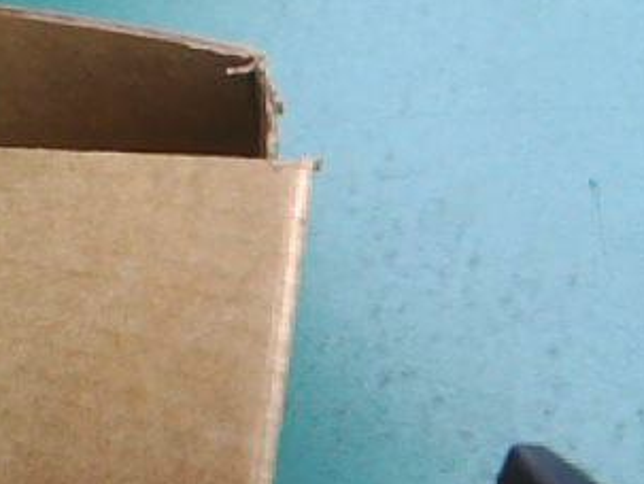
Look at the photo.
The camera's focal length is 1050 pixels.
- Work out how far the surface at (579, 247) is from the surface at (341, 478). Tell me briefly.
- They're about 8.1 cm apart.
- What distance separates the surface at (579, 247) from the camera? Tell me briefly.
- Its depth is about 26.9 cm.
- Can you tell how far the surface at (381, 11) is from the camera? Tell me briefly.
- I'd estimate 27.5 cm.
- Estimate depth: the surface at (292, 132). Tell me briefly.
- Depth: 27.1 cm.
